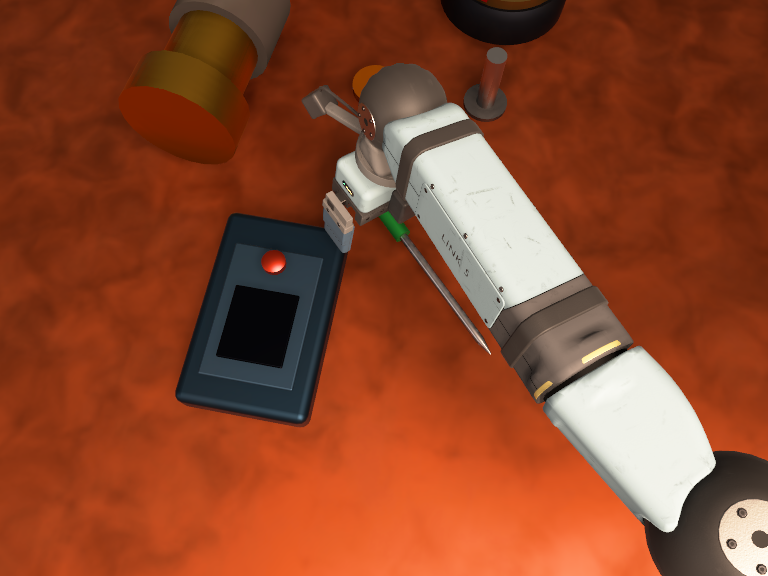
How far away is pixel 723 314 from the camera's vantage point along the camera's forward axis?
714 mm

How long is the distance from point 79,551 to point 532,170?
25.78 inches

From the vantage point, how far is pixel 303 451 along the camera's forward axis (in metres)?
0.656

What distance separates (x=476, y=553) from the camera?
62.3cm

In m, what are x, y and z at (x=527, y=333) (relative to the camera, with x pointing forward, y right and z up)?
(0.425, 0.098, -0.031)

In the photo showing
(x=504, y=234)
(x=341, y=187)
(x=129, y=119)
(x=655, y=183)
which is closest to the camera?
(x=504, y=234)

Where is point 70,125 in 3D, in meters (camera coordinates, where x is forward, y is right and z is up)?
(0.796, -0.399, 0.207)

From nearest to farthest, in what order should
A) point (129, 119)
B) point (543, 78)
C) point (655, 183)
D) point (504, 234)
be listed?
1. point (504, 234)
2. point (129, 119)
3. point (655, 183)
4. point (543, 78)

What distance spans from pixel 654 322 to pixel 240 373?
0.462 m

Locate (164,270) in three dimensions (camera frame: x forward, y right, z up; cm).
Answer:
(72.7, -25.5, 2.0)

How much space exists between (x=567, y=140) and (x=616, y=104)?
89 millimetres

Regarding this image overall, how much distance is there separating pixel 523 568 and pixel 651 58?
2.182 feet

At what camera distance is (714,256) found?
0.739 metres

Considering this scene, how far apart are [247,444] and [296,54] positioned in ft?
1.678

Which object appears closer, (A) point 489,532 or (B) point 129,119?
(A) point 489,532

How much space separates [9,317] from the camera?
2.314 feet

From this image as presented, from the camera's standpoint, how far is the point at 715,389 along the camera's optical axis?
68.3 centimetres

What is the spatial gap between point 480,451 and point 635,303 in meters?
0.250

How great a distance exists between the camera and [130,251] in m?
0.735

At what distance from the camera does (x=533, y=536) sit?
629 millimetres

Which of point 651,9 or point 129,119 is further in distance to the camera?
point 651,9

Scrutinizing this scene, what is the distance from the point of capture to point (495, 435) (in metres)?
0.664

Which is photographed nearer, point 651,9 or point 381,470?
point 381,470
